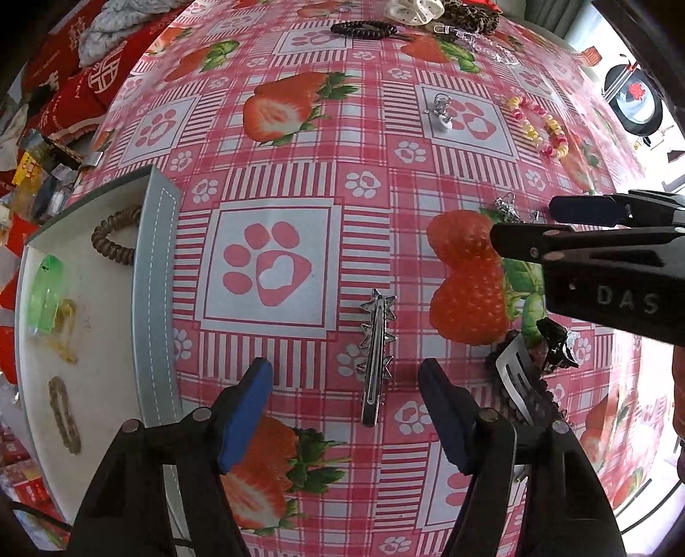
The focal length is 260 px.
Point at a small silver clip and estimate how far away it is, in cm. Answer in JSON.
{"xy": [374, 368], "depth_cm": 11.7}
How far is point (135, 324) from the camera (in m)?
0.09
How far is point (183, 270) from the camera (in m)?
0.13
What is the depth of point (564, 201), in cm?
12.2
